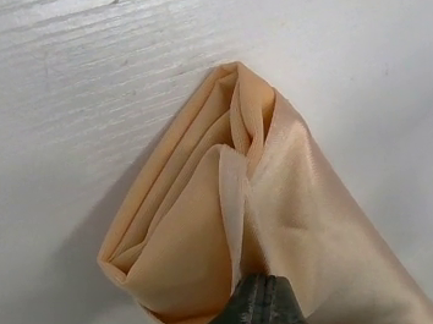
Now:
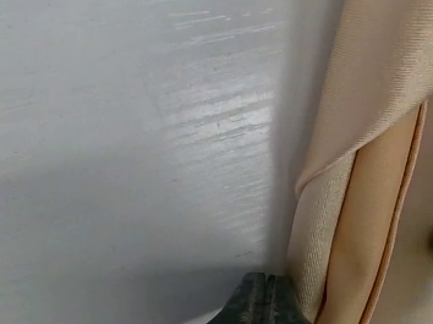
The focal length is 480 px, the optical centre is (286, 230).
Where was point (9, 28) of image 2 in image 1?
out of view
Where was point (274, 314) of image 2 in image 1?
on the gripper
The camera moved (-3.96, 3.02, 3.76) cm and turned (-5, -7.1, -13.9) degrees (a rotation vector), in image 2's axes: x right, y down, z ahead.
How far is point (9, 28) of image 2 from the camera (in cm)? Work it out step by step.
Same point in image 1: out of view, so can't triangulate
Estimated depth ≈ 9.3 cm
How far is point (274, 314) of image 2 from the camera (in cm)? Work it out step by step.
Same point in image 1: it moves with the camera, so can't triangulate
Estimated depth ≈ 10.5 cm
